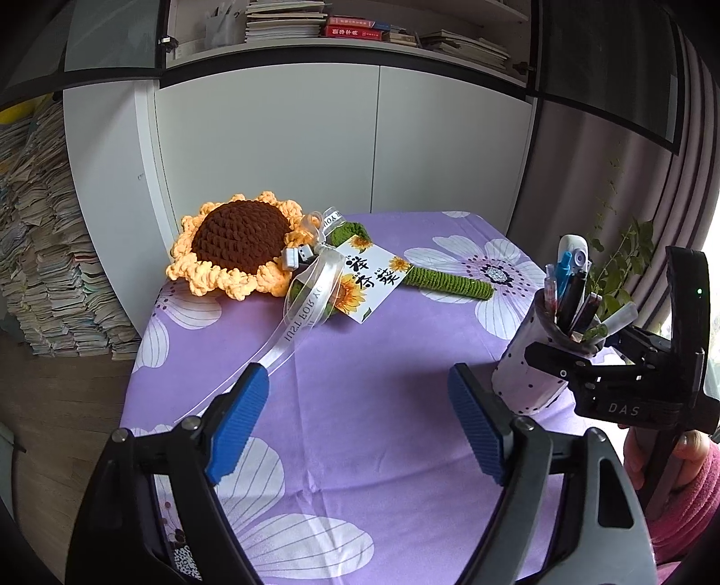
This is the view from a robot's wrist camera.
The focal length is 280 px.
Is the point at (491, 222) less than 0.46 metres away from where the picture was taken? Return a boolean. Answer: false
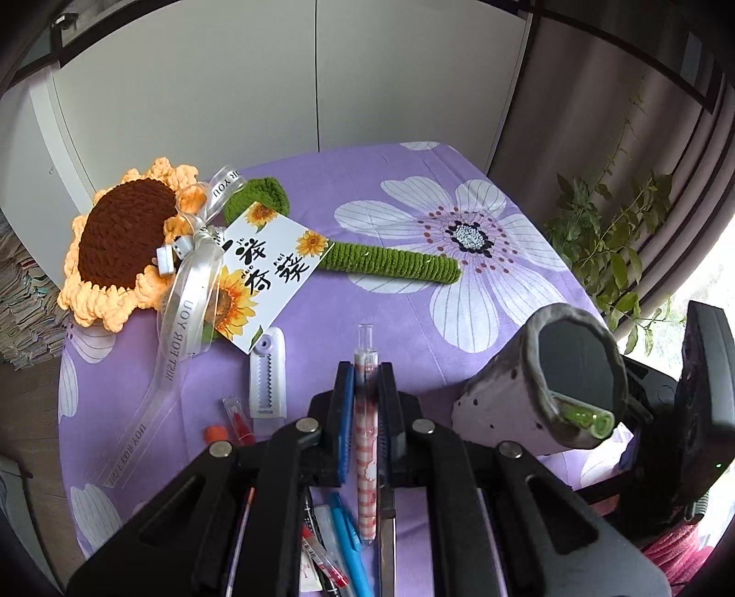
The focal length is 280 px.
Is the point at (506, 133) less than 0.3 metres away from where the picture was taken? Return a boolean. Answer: false
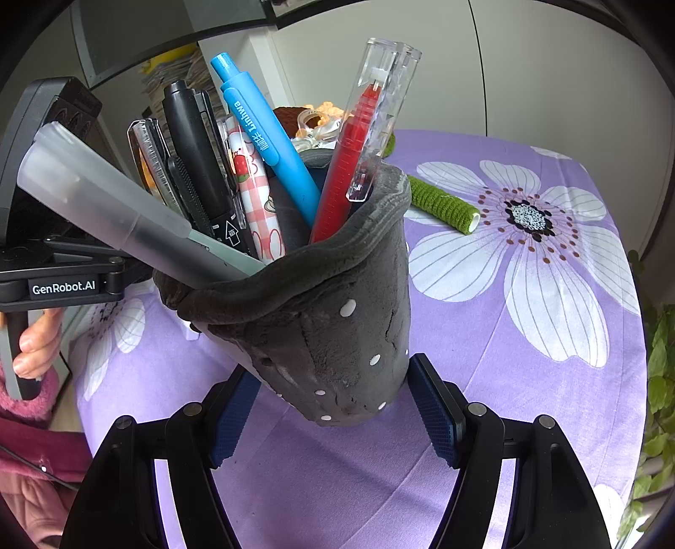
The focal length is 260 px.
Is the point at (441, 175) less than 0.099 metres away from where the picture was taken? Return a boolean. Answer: false
